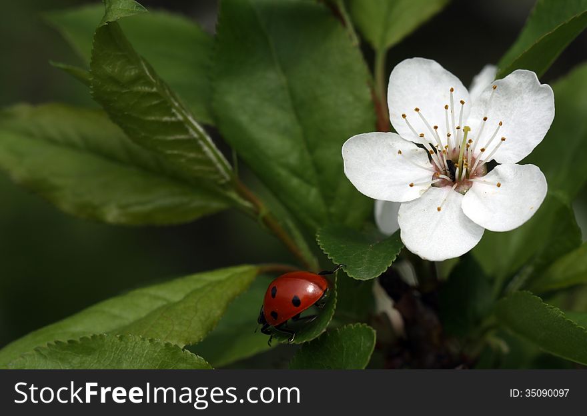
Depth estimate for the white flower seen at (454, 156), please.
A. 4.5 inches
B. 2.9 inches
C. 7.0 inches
A
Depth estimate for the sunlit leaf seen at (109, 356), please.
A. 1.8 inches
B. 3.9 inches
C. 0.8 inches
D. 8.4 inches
B
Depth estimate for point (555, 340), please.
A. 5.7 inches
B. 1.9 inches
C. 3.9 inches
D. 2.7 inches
C
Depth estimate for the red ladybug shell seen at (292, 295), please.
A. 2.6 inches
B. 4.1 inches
B
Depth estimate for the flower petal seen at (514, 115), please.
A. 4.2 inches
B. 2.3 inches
A
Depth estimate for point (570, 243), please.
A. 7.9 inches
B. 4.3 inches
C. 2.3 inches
B
